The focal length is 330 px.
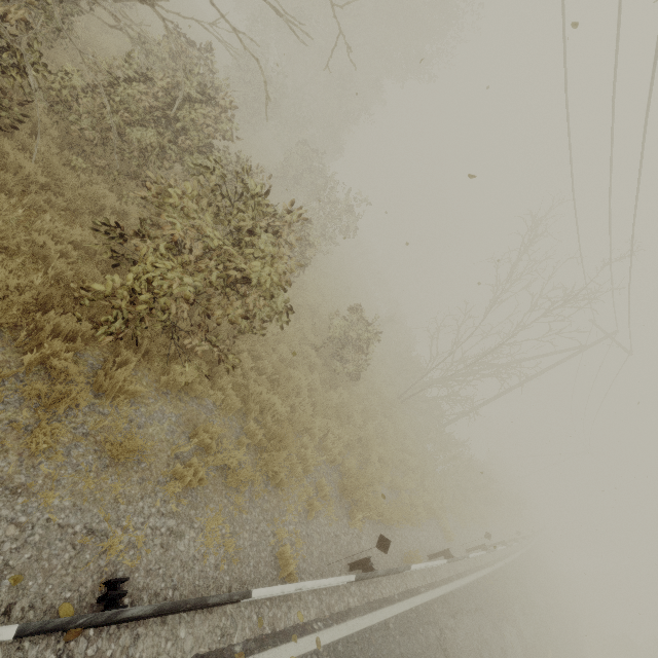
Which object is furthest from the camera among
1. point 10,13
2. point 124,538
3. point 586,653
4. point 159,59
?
point 586,653

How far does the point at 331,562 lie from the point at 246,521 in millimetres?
2369

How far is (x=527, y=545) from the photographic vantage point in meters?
29.1

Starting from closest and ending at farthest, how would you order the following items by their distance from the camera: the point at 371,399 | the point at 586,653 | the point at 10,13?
the point at 10,13
the point at 371,399
the point at 586,653

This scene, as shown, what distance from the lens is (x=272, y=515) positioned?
587 cm

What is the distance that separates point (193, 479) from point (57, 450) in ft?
5.64

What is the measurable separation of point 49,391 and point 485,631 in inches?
549

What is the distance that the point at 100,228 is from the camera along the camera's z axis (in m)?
6.09

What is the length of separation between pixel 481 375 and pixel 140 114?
49.4 feet

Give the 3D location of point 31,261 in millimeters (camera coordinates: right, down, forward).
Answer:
(-4262, -964, 4711)

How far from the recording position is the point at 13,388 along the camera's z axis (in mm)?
3656

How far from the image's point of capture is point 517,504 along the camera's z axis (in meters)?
26.2

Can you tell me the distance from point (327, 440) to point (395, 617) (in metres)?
3.89

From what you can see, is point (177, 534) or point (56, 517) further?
point (177, 534)

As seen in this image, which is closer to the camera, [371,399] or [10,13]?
[10,13]

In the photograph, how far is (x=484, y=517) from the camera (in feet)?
62.0

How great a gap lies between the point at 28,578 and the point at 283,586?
3.07 meters

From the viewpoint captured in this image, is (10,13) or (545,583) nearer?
(10,13)

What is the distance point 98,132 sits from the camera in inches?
263

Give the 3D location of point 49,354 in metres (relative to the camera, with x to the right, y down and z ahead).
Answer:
(-3.34, 0.30, 3.94)

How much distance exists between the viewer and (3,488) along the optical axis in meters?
3.16
